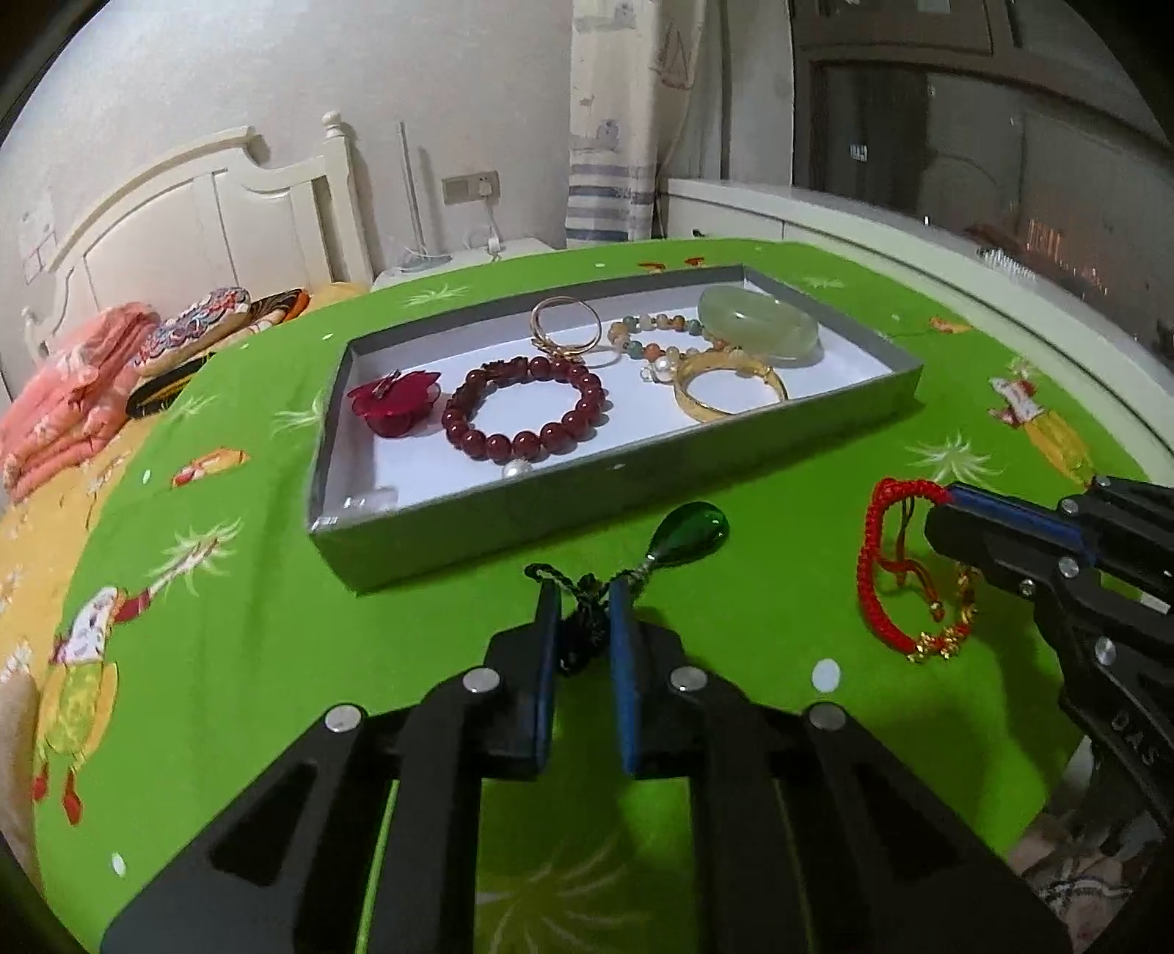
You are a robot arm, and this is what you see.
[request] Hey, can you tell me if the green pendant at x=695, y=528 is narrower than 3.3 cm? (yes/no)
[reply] Yes.
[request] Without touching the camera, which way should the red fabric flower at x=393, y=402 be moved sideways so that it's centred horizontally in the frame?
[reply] Right.
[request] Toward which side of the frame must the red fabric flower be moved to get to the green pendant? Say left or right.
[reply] Right.
